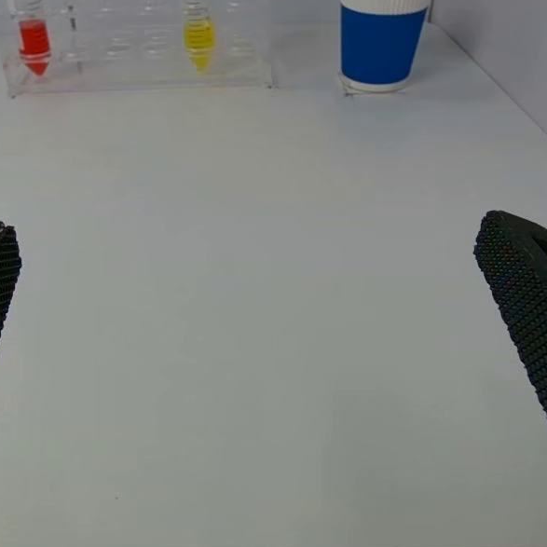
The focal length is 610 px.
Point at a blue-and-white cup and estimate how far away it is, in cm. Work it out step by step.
Position in the image: (389, 51)
Edges: (341, 26), (422, 26)
Apparent size = 422 − 341 = 81 px
Physical size ≈ 6.4 cm
Depth = focal length × physical size ÷ apparent size = 610 × 6.4 ÷ 81 = 48.2 cm
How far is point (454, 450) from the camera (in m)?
0.245
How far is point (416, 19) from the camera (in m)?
0.480
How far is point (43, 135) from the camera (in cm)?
48.1
